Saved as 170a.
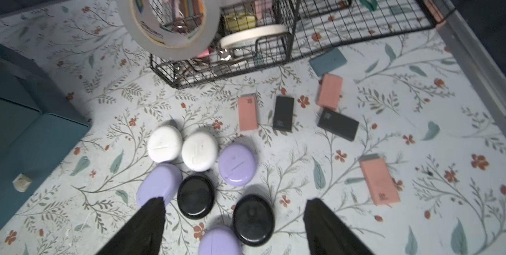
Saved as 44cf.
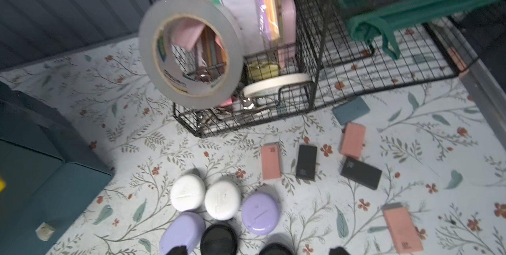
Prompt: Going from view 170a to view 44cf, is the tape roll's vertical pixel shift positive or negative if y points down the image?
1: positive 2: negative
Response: 1

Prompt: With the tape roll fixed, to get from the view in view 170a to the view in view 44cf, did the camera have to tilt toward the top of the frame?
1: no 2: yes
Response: 2

